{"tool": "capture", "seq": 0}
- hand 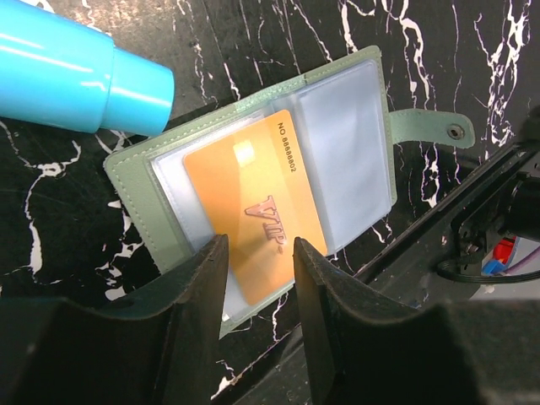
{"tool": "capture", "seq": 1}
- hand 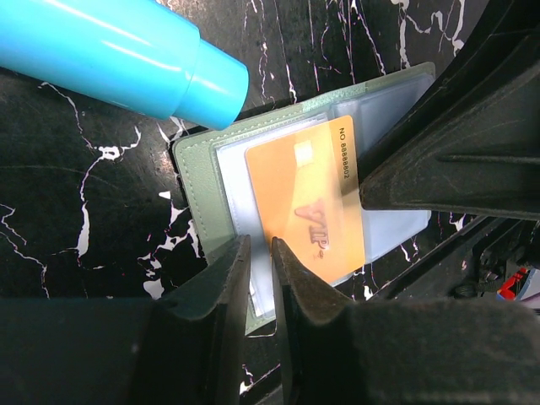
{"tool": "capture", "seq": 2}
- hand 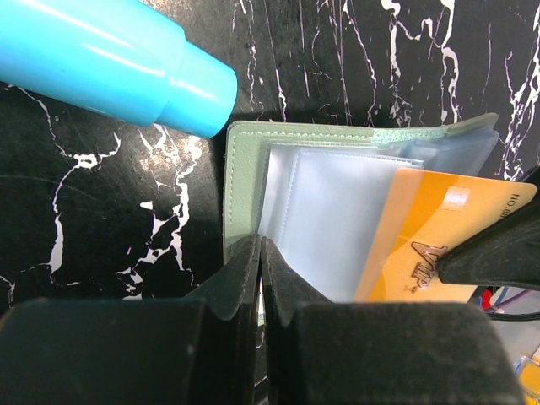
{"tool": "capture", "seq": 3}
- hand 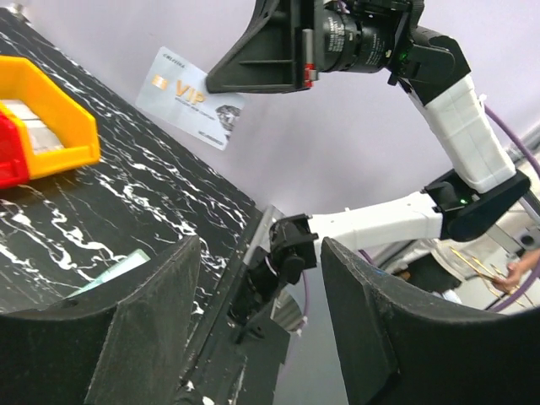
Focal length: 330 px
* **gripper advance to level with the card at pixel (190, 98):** 171 mm
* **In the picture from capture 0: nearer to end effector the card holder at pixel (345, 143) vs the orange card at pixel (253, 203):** the orange card
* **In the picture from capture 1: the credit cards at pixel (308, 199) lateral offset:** right 23 mm
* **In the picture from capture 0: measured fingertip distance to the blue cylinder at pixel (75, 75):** 94 mm
